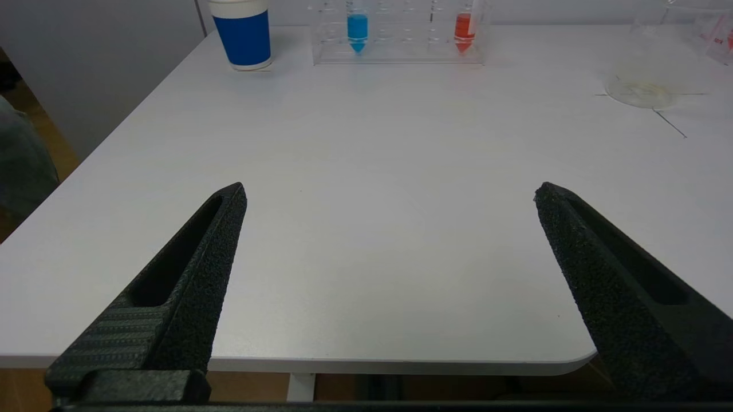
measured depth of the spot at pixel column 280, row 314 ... 23.9 centimeters
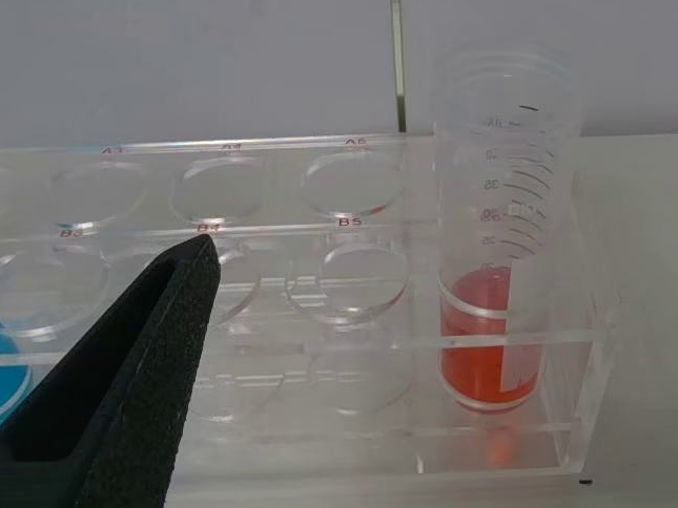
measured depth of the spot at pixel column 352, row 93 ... 33.1 centimeters
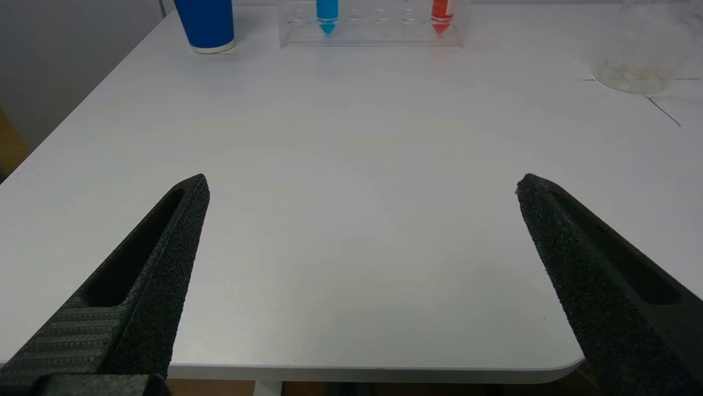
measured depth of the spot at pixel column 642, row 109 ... 41.3 centimeters
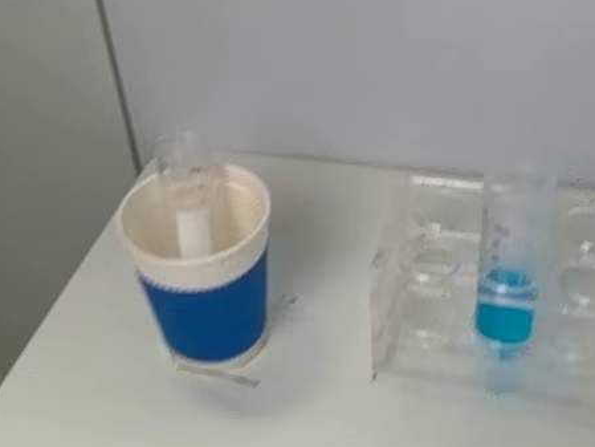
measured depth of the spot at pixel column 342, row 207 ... 60.2 centimeters
